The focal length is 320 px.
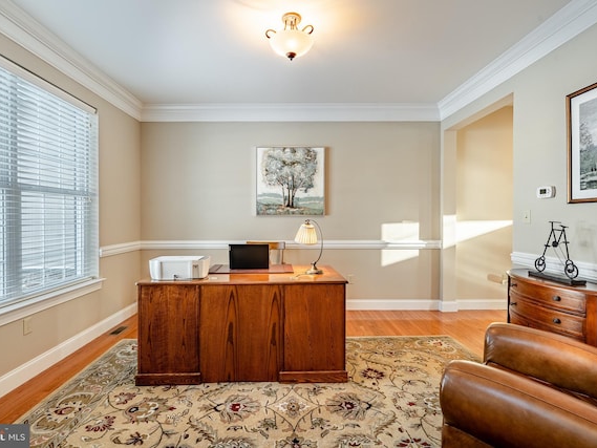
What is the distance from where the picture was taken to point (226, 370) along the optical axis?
231 centimetres

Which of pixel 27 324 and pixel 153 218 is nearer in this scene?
pixel 27 324

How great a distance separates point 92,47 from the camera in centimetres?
266

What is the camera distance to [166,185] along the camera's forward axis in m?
4.15

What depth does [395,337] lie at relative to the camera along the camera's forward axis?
10.8 feet

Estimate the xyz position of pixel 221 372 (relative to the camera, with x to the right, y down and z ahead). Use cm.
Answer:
(-56, 109, 231)

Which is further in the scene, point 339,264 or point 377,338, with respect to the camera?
point 339,264

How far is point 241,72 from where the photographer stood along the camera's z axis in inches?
124

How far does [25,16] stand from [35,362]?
2.54m

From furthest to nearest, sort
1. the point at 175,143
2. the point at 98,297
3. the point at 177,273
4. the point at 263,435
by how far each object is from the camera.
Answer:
the point at 175,143 → the point at 98,297 → the point at 177,273 → the point at 263,435

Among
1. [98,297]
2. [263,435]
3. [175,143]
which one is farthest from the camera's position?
[175,143]

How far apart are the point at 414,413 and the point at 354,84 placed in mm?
3063

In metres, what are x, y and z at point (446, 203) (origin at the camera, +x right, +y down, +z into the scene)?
(1.92, -0.27, 4.19)

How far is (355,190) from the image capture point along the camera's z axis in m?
4.22

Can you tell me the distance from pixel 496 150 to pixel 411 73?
1.87 m

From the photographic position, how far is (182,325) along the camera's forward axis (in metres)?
2.27

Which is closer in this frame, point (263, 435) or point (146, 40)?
point (263, 435)

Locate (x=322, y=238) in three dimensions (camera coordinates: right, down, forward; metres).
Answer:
(0.30, 0.19, 4.08)

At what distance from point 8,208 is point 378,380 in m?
2.97

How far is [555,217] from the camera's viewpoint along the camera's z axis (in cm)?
243

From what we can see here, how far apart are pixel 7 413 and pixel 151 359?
2.76 feet

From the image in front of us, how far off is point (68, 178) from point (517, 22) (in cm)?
387

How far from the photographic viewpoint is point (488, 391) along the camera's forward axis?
1095 mm
